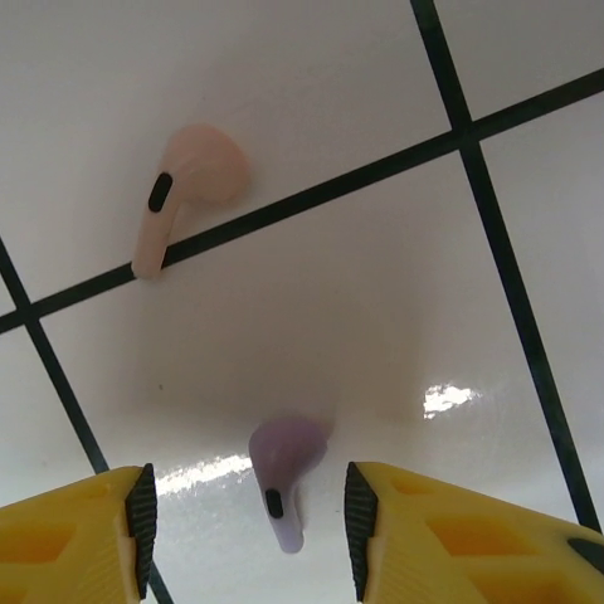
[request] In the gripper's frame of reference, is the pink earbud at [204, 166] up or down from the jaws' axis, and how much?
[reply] 5.3 centimeters up
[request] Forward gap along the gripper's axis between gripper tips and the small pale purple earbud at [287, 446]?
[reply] 1.7 centimeters
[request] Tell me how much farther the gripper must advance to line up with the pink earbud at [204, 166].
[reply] 3.4 centimeters
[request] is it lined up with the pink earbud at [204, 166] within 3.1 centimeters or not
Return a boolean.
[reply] False
